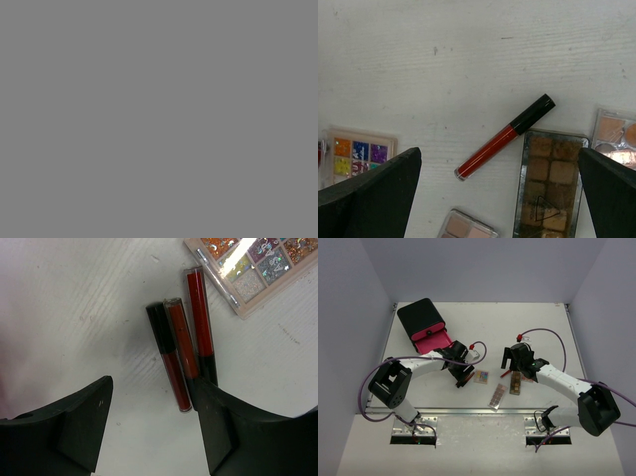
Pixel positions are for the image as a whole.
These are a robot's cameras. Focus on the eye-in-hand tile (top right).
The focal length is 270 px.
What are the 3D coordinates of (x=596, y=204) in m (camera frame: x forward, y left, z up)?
(0.118, -0.055, -0.040)

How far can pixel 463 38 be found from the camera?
0.23 metres

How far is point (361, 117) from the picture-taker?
258 mm

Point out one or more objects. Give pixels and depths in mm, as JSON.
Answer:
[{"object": "single red stick", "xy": [505, 136], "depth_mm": 217}, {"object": "long brownish palette", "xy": [546, 201], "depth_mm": 219}]

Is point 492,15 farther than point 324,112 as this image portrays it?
No

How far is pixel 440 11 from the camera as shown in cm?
22.7

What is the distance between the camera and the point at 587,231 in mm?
218

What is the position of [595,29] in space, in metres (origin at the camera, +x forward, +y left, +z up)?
(0.198, -0.093, 0.070)

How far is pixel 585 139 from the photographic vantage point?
20.3 cm

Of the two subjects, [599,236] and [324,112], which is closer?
[599,236]

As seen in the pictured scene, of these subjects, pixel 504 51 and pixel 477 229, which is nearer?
pixel 504 51

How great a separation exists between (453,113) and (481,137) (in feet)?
0.10

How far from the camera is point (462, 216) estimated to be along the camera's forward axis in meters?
0.24

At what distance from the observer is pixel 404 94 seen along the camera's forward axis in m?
0.24

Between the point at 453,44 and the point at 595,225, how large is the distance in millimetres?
174

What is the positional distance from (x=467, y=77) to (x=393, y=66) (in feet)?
0.23

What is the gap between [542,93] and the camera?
0.21 m

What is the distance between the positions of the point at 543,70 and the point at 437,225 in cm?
17.1
